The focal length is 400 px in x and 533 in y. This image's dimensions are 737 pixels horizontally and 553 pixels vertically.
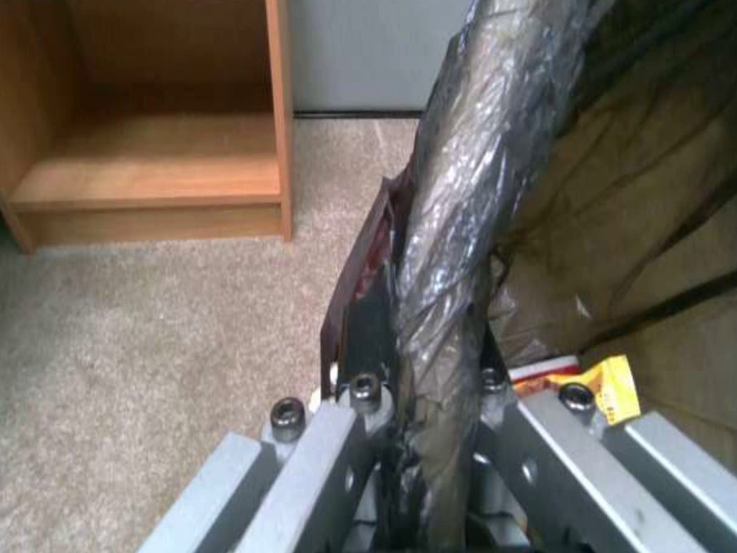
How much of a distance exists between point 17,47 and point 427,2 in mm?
670

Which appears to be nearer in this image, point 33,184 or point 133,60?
point 33,184

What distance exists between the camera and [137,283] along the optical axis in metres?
0.583

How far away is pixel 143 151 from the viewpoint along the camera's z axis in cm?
66.3

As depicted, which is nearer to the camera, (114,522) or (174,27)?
(114,522)

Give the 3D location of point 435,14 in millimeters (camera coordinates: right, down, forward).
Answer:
(131, -384, 789)

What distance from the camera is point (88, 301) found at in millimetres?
559

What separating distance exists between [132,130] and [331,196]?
350 millimetres

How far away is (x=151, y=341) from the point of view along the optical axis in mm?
526

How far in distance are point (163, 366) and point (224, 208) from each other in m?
0.208

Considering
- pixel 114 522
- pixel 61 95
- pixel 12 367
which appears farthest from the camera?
pixel 61 95

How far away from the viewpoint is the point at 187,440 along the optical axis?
1.488 feet

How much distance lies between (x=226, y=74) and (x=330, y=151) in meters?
0.238

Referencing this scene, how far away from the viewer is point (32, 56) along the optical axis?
62.1 centimetres

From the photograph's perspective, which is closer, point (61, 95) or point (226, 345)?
point (226, 345)

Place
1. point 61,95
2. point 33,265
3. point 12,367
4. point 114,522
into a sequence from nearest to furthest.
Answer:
point 114,522 → point 12,367 → point 33,265 → point 61,95

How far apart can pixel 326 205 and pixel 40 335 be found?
0.427 metres

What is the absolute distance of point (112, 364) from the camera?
1.651ft

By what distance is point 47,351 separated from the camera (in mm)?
507

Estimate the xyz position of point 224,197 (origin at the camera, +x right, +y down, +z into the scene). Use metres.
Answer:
(-0.217, -0.089, 0.612)

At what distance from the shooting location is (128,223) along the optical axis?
2.037 feet

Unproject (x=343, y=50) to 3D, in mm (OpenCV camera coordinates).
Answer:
(-50, -340, 813)

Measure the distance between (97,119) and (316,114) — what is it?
16.10 inches
